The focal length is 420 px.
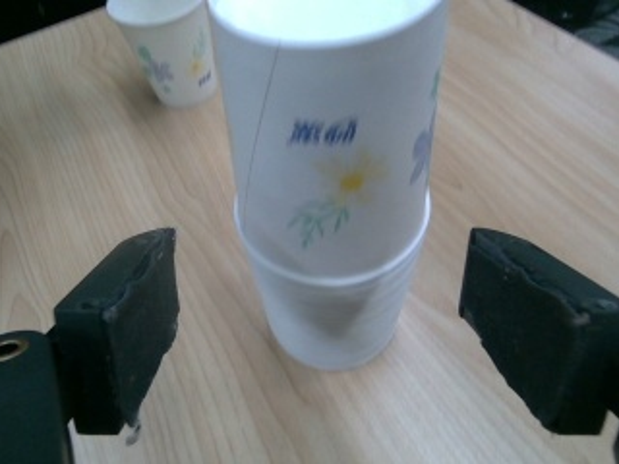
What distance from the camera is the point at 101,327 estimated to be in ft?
0.212

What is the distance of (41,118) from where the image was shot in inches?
13.63

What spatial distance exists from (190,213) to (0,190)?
15.6cm

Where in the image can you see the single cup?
(167, 45)

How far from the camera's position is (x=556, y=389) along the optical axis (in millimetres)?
73

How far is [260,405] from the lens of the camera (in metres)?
0.212

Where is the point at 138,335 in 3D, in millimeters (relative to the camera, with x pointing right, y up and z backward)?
(-32, -19, -76)

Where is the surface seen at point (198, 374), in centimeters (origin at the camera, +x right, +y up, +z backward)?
(-6.0, -7.7, -22.2)

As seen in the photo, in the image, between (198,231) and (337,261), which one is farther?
(198,231)

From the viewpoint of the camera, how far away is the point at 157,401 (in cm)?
21.5

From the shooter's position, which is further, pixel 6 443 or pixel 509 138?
pixel 509 138

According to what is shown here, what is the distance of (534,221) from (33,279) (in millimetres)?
318

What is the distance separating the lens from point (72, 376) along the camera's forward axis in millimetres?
67

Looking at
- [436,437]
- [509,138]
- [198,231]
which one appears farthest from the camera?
[509,138]

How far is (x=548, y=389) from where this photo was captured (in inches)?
2.97

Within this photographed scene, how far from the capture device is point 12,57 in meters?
0.402

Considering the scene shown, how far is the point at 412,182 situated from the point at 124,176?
0.248m

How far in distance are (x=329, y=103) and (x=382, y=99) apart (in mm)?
12
